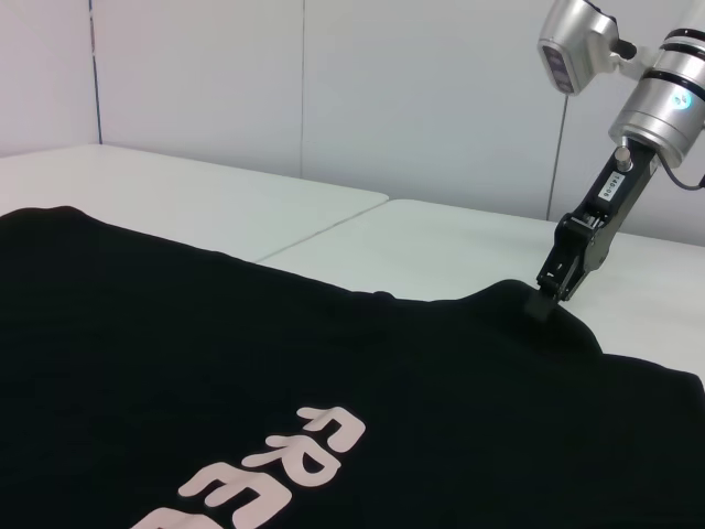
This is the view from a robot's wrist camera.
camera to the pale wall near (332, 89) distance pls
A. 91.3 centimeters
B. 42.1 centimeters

A.

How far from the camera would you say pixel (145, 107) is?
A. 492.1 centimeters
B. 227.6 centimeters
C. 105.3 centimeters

C.

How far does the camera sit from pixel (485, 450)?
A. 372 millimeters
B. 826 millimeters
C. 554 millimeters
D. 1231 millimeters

A.

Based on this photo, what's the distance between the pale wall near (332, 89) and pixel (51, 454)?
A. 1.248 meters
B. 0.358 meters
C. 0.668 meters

C.

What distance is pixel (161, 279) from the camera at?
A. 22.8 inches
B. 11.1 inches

A.

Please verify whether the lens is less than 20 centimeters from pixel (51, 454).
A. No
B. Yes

A.

